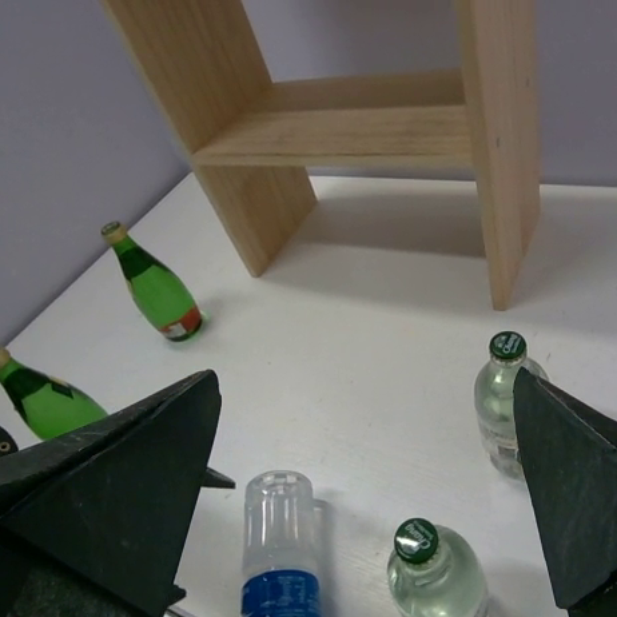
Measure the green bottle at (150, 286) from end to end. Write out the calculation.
True size ≈ 15.6 cm
Edges: (112, 248), (195, 331)
Apparent size = √((195 − 112)² + (331 − 248)²) = 117 px
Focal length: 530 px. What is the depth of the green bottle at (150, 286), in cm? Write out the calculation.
Distance = focal length × true size / apparent size = 530 × 15.6 / 117 = 70.7 cm
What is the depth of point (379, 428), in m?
0.57
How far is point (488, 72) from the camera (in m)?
0.46
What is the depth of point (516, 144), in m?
0.58
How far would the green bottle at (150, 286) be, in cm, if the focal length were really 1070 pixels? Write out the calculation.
Distance = focal length × true size / apparent size = 1070 × 15.6 / 117 = 142.7 cm
